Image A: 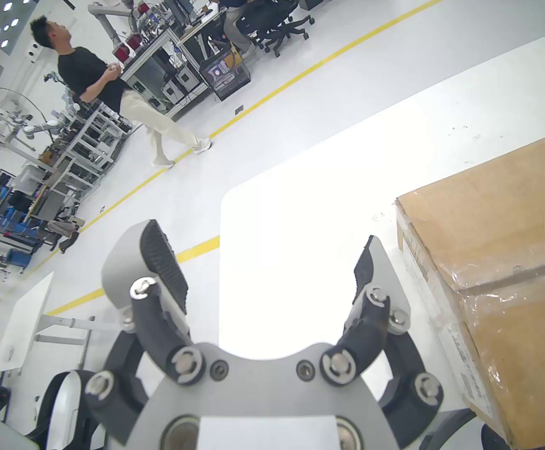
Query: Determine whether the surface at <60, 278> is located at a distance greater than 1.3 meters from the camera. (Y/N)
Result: Y
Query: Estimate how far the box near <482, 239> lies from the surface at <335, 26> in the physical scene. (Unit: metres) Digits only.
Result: 2.9
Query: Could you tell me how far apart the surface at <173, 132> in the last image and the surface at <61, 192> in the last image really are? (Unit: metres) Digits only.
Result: 4.1
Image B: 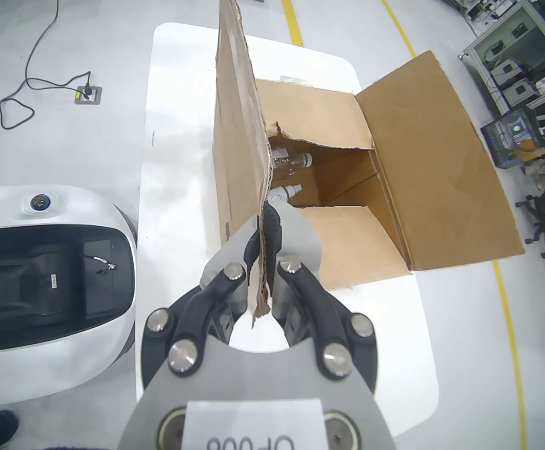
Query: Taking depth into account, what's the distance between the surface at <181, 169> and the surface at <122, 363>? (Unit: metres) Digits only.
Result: 0.8
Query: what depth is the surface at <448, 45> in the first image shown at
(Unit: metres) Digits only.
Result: 1.2
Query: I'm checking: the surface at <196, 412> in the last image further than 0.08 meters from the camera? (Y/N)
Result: N
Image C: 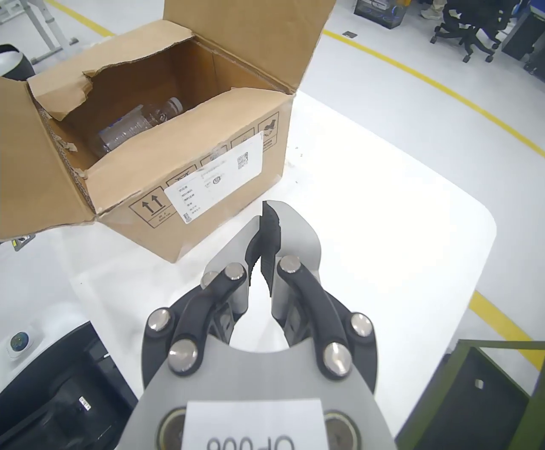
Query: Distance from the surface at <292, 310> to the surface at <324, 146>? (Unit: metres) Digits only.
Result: 0.4
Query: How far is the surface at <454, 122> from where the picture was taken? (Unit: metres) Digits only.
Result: 1.3
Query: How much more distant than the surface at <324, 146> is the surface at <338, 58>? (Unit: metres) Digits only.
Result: 1.2
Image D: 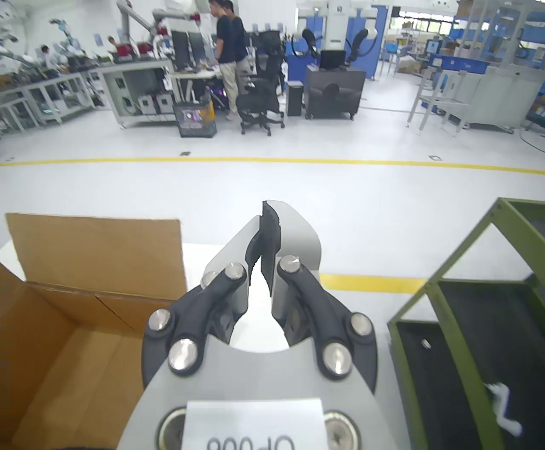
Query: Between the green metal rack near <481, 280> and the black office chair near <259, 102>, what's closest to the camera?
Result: green metal rack
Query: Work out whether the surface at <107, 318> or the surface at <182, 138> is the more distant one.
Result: surface at <182, 138>
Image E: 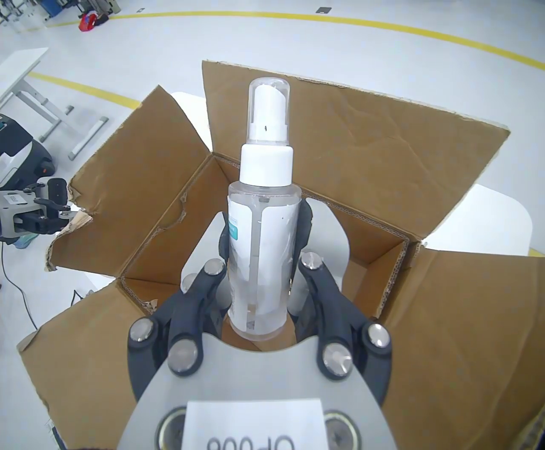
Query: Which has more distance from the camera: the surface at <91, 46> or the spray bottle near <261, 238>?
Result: surface at <91, 46>
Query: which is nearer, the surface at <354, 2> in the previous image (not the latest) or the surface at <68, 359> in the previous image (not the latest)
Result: surface at <68, 359> in the previous image (not the latest)
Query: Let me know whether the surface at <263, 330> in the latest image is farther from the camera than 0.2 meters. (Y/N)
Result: N
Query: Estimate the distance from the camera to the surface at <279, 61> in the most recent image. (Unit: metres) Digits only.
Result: 1.6
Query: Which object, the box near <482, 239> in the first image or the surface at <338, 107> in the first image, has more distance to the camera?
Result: surface at <338, 107> in the first image
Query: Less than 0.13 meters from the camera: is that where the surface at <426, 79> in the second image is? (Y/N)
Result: N
